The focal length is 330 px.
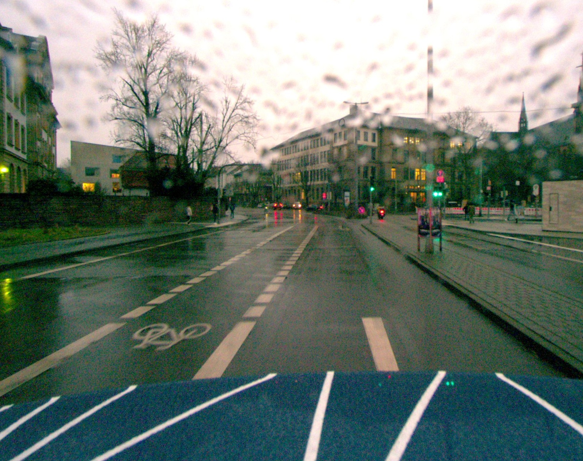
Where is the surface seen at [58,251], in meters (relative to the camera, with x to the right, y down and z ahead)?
(-8.30, 0.71, 13.24)

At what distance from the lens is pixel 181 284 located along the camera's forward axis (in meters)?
7.85

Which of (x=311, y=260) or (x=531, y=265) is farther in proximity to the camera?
(x=311, y=260)

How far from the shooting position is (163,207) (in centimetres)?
3035

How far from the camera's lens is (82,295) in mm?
7293

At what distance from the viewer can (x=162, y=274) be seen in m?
9.09

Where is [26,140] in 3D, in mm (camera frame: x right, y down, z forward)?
(-29469, -10338, 40864)

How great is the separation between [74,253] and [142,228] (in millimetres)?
11604

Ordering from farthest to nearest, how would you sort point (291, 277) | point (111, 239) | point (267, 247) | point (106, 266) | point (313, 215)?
point (313, 215), point (111, 239), point (267, 247), point (106, 266), point (291, 277)

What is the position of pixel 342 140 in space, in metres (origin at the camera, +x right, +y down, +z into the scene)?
(12.36, -20.97, 75.06)

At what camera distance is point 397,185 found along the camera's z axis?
63.4 m

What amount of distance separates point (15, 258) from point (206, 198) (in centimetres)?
2471

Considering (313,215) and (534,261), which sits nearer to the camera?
(534,261)

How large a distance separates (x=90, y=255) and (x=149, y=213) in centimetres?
1671

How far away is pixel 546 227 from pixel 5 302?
2183 centimetres

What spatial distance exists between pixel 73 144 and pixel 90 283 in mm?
83723

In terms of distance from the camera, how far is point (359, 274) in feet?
25.8

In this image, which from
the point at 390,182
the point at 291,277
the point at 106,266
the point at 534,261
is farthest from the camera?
the point at 390,182

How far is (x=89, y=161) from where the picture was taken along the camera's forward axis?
260 ft

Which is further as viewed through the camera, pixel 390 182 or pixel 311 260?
pixel 390 182

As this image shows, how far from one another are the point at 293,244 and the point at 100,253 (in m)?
7.34

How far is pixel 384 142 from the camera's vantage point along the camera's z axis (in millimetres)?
75190

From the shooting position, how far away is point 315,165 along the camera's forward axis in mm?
76899
